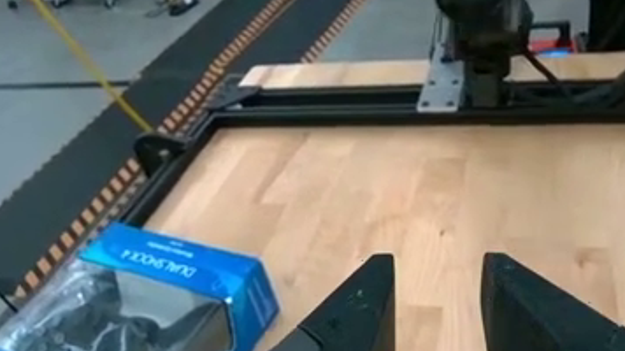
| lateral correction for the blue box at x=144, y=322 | Left. |
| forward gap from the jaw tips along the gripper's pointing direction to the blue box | 0.274 metres. |
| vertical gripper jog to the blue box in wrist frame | Down by 0.187 metres. |
